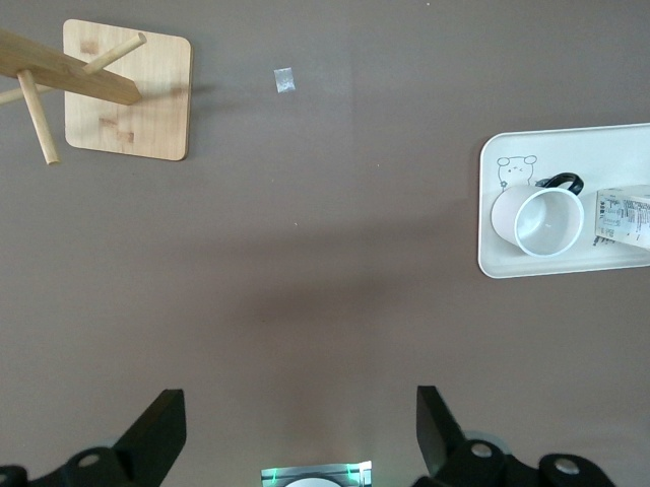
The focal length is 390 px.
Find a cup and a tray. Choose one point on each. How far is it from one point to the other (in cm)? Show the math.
Cup: at (540, 218), depth ≈ 60.0 cm
Tray: at (610, 156), depth ≈ 58.0 cm
Offset across the image ≈ 13.1 cm
Depth offset = 60.0 - 58.0 = 2.0 cm
Straight-line distance = √(offset across the image² + depth offset²) = √(13.1² + 2.0²) = 13.3 cm
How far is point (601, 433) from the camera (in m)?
0.703
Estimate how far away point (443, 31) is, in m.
0.529
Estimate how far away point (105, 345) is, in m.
0.618
